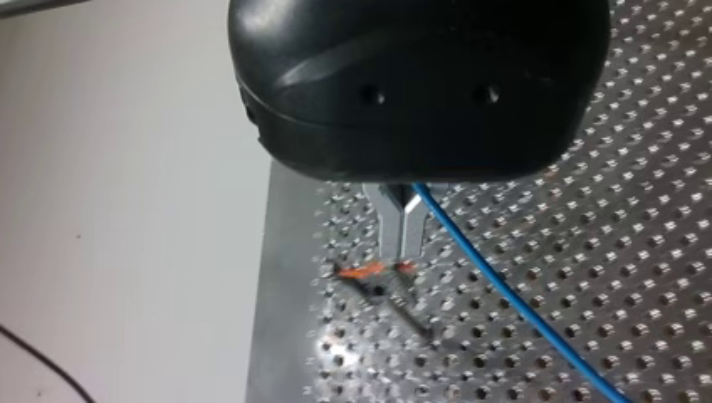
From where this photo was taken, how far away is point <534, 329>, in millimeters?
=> 343 mm
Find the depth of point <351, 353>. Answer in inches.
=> 14.6 in
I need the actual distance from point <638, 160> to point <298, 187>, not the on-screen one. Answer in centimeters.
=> 26.4 cm
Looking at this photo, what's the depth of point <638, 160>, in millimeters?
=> 369 mm
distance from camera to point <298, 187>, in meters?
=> 0.438 m
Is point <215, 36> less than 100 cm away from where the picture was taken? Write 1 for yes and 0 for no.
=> 1
